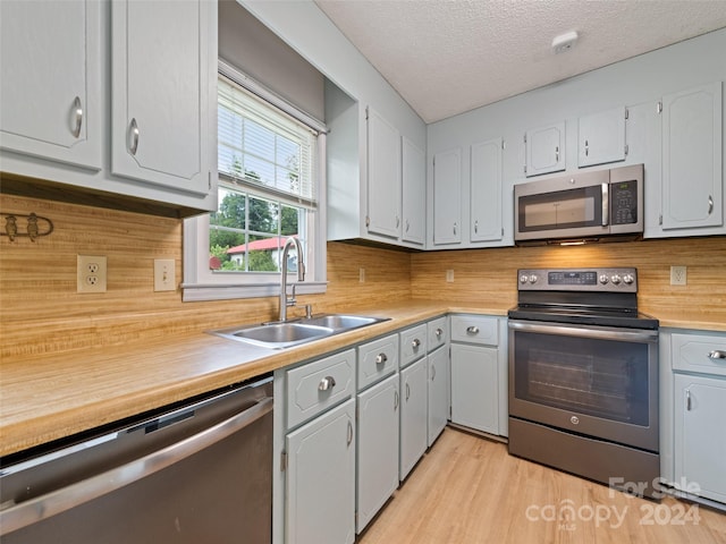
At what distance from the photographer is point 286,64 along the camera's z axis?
5.85ft

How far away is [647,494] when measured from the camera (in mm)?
1665

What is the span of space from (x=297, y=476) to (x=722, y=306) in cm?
265

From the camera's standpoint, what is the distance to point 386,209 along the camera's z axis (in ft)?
7.28

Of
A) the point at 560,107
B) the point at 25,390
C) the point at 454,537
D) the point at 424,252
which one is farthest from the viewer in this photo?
the point at 424,252

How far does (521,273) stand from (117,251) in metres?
2.55

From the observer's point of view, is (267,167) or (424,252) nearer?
(267,167)

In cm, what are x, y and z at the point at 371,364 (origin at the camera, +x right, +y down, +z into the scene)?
(4, 42, 143)

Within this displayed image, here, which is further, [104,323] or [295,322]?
[295,322]

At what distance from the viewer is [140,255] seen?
1.18m

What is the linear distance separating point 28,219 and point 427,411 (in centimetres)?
206

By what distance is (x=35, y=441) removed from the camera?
0.53 m

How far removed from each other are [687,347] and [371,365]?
5.40 ft

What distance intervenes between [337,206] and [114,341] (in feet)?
4.49

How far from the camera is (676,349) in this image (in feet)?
5.39

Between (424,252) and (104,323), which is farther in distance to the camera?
(424,252)

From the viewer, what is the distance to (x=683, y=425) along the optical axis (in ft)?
5.34

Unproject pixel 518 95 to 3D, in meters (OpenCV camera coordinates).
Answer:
(1.19, -1.35, 2.40)

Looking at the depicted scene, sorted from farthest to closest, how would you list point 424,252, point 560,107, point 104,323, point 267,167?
1. point 424,252
2. point 560,107
3. point 267,167
4. point 104,323

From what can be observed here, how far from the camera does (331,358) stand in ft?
3.90

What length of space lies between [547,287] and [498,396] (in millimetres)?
900

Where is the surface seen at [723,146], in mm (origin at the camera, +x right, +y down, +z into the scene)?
(2032, -707, 1769)

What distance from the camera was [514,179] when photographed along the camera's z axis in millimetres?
2400
